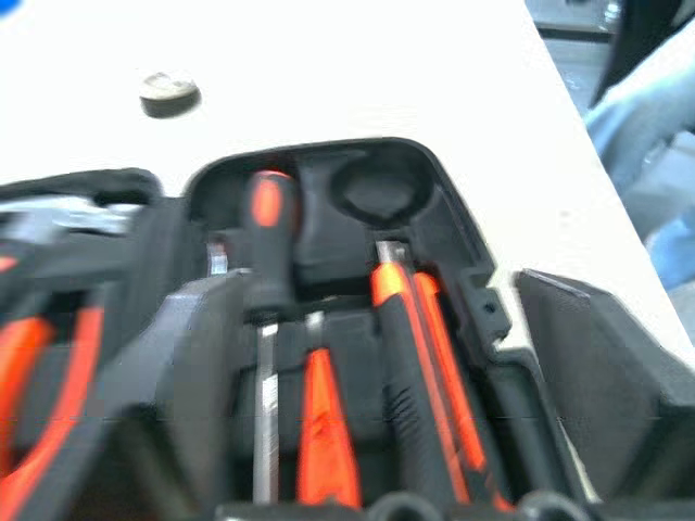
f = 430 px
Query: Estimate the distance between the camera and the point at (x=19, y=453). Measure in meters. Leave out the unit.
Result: 0.15
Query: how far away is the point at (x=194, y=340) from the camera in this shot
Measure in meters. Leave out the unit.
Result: 0.07
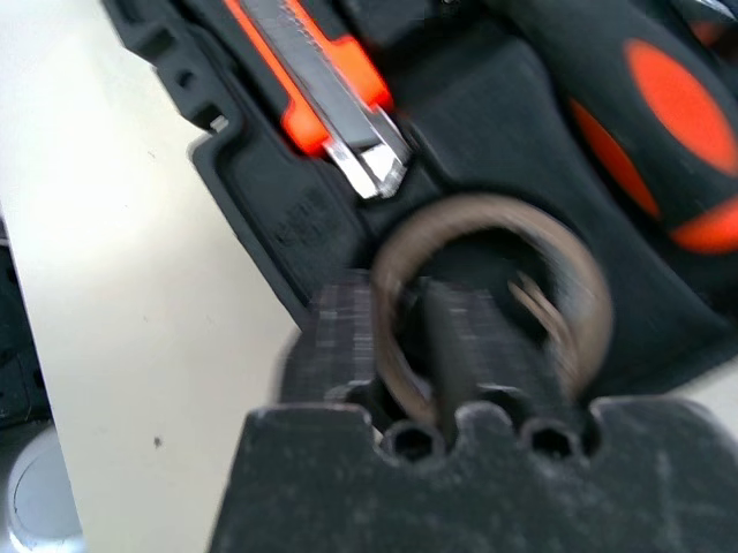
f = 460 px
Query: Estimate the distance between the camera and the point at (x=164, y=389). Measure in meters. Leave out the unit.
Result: 0.14
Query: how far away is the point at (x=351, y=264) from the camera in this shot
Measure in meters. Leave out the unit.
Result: 0.11
